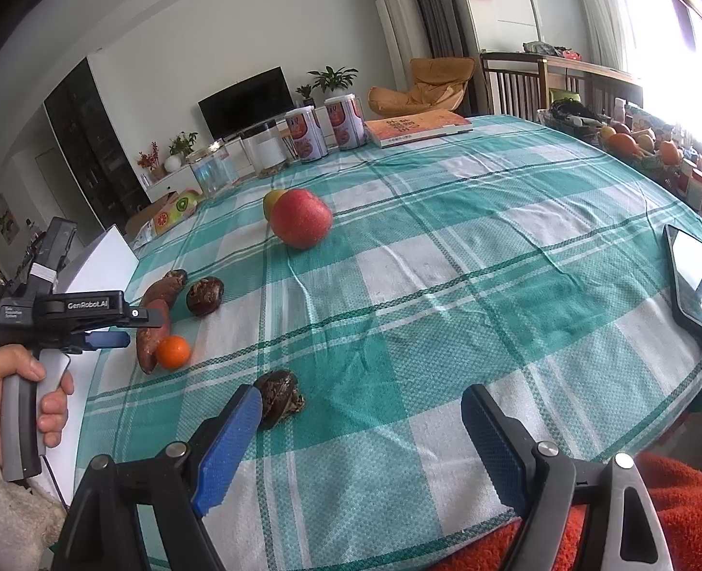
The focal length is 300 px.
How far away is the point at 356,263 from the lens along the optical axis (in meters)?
0.28

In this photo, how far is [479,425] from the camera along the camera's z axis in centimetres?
9.0

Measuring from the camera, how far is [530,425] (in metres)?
0.13

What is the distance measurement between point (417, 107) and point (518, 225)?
1773 millimetres

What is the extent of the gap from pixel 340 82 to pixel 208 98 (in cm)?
129.2

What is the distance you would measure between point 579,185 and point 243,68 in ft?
9.97

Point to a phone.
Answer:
[697,280]

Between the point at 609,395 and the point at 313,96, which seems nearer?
the point at 609,395

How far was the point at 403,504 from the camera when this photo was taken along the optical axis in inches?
4.82

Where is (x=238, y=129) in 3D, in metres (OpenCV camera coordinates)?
(-1.119, -1.575, 2.524)

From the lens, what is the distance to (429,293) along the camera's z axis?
232 mm

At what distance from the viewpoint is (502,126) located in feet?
1.76

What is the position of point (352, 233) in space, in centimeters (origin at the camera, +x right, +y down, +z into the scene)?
(0.1, -5.8, 33.0)

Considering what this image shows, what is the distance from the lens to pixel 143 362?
0.23m

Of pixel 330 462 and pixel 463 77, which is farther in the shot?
pixel 463 77

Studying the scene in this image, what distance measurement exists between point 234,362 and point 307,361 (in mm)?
70

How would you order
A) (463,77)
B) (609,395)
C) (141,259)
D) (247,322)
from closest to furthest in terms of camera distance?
(609,395), (247,322), (141,259), (463,77)

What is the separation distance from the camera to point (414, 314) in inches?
8.60
